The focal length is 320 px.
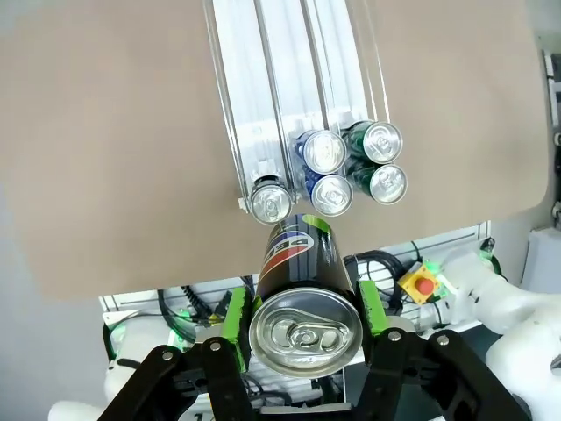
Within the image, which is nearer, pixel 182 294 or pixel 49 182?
pixel 49 182

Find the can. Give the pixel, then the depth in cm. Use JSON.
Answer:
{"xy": [302, 275], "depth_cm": 13.7}

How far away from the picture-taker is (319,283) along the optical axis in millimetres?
131

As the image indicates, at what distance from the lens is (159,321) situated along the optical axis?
708 mm

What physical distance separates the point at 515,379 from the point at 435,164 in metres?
0.420

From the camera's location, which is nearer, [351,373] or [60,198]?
[60,198]

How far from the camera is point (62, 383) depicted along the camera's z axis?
1665mm

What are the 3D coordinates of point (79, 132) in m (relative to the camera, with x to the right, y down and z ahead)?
(-0.350, -0.143, 0.465)

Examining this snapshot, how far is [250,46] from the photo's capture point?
450 mm

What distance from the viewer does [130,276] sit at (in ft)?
1.786

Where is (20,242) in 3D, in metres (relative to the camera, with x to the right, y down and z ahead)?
(-0.545, 0.060, 0.507)

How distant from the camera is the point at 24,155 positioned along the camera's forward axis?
46.4 cm

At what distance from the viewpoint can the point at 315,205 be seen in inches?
15.09

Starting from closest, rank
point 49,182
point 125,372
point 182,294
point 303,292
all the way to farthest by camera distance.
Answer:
point 303,292 < point 49,182 < point 125,372 < point 182,294

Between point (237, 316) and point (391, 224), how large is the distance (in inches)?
18.98

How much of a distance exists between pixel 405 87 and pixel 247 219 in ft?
1.169

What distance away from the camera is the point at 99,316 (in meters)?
1.541

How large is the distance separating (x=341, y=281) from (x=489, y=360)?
53.0 centimetres
